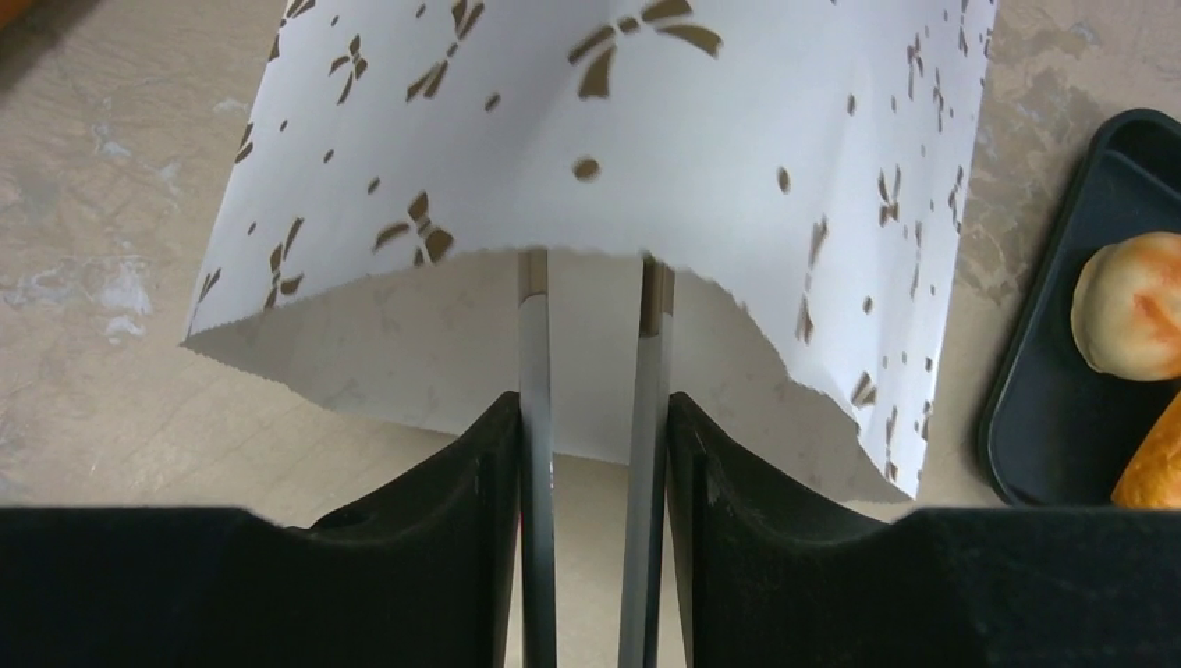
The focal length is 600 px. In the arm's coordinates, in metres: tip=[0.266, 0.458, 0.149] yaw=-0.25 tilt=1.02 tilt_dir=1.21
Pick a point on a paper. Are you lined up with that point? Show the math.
Paper: at (658, 138)
Going straight down, the gripper lands at: (548, 408)
Error right in the image ≈ -0.005 m, ignoring height (the point only appears right of the landing spot because of the viewpoint)
Error up in the image ≈ 0.033 m
Image right, in the arm's axes = (cos(yaw), sin(yaw)) = (cos(-0.25), sin(-0.25)) = (0.969, -0.247)
Image up, in the arm's axes = (-sin(yaw), cos(yaw)) = (0.247, 0.969)
Move = error right × image right + error up × image up = -0.005 × (0.969, -0.247) + 0.033 × (0.247, 0.969) = (0.003, 0.033) m
Target = tip + move = (0.266, 0.458) + (0.003, 0.033) = (0.269, 0.491) m
Distance to move = √(0.003² + 0.033²) = 0.033 m
Lined up (within 0.02 m)? 0.033 ≥ 0.02, so no
